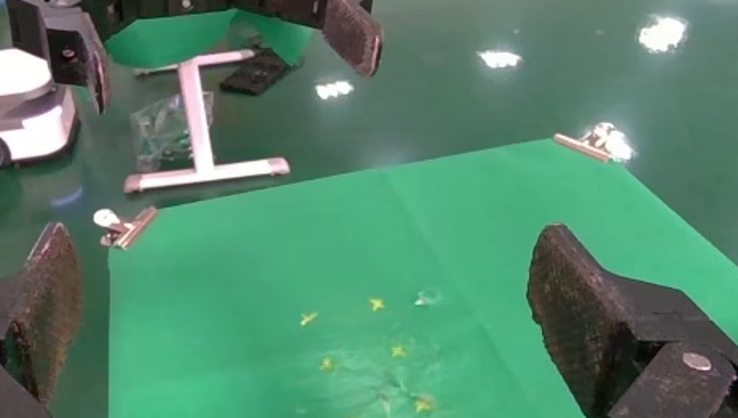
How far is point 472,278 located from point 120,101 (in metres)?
2.261

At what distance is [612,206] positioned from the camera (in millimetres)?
822

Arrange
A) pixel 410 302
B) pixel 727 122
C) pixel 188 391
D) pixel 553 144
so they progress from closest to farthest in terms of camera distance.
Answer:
pixel 188 391 < pixel 410 302 < pixel 553 144 < pixel 727 122

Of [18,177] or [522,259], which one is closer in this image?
[522,259]

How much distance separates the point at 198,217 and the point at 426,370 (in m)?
0.316

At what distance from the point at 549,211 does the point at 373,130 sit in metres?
1.307

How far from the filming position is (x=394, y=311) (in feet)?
2.175

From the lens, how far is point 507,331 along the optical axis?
652 millimetres

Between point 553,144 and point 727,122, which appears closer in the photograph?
point 553,144

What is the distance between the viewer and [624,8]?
8.611ft

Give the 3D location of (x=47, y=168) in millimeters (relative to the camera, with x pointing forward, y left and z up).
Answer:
(2195, 1080, 136)

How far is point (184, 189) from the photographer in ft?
6.894

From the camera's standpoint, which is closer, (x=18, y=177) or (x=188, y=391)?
(x=188, y=391)

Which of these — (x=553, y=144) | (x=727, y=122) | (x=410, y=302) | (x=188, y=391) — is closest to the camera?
(x=188, y=391)

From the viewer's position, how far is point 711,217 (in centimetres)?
168.5

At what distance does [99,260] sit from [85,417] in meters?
0.517

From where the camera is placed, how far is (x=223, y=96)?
2.301 m

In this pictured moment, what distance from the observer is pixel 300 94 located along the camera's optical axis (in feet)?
7.725

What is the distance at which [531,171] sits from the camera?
879mm

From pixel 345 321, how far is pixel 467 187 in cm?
27.4

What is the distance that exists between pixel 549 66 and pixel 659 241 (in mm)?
1575

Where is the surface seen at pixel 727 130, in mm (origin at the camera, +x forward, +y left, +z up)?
(1978, -921, 207)

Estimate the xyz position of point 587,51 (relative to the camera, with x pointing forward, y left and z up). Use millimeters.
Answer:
(2329, -676, 498)
